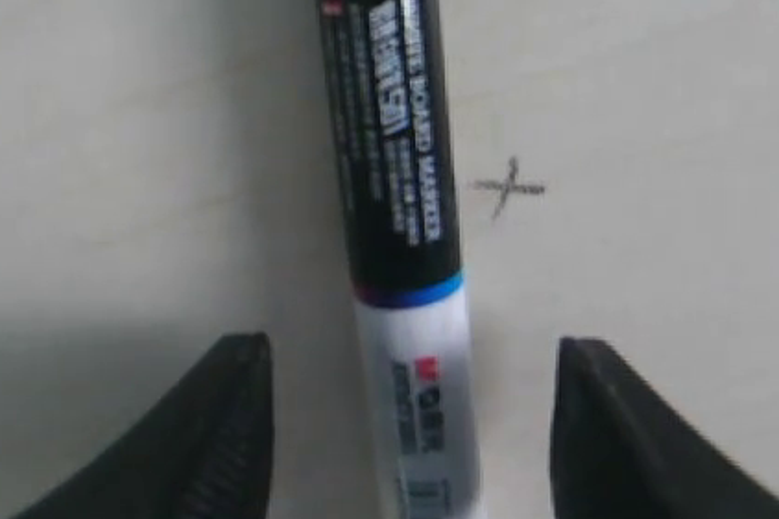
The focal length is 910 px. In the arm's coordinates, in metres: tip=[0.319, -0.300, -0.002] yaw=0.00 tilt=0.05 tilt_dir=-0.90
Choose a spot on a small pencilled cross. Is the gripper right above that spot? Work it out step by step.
Small pencilled cross: at (512, 189)
Going straight down, the gripper lands at: (424, 404)
Error right in the picture ≈ 0.012 m
Error up in the picture ≈ 0.025 m
Picture right, in the arm's axes = (cos(yaw), sin(yaw)) = (cos(0.00), sin(0.00)) = (1.000, 0.000)
Picture up, in the arm's axes = (-sin(yaw), cos(yaw)) = (0.000, 1.000)
Move = error right × picture right + error up × picture up = 0.012 × (1.000, 0.000) + 0.025 × (0.000, 1.000) = (0.012, 0.025) m
New position = tip + move = (0.319, -0.300) + (0.012, 0.025) = (0.331, -0.275) m
Length of the move = √(0.012² + 0.025²) = 0.028 m
Lined up (within 0.02 m)? 0.028 ≥ 0.02, so no
